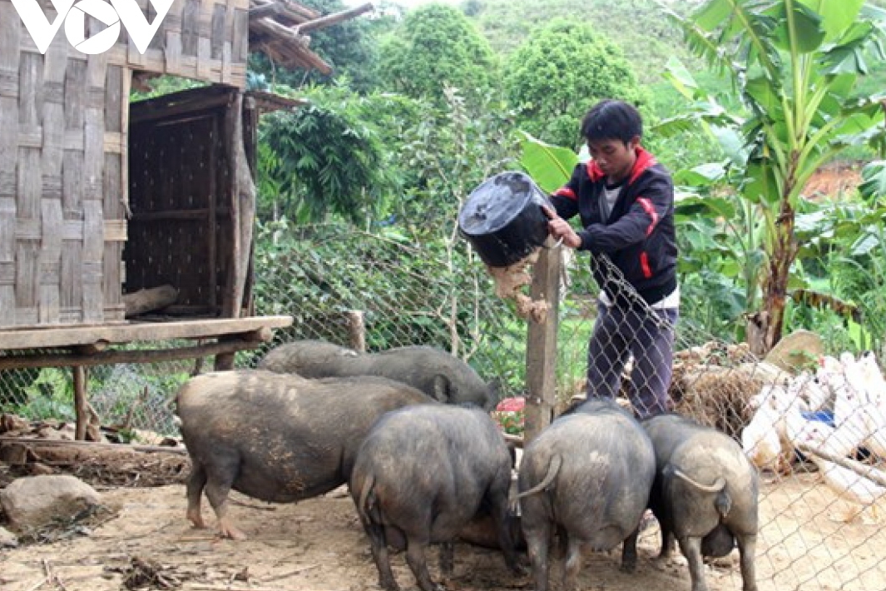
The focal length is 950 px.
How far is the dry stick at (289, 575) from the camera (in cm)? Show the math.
Opposite edges: (254, 582), (317, 565)
Actual size ~ 28.6 cm
Apparent size = sqrt((317 - 254)**2 + (582 - 565)**2) = 65 px
Depth = focal length * actual size / apparent size = 950 * 28.6 / 65 = 418.0 cm
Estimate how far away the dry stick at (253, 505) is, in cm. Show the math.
Opposite edges: (229, 500), (275, 510)
Actual size ~ 26.6 cm
Apparent size = sqrt((275 - 229)**2 + (510 - 500)**2) = 47 px
Depth = focal length * actual size / apparent size = 950 * 26.6 / 47 = 537.7 cm
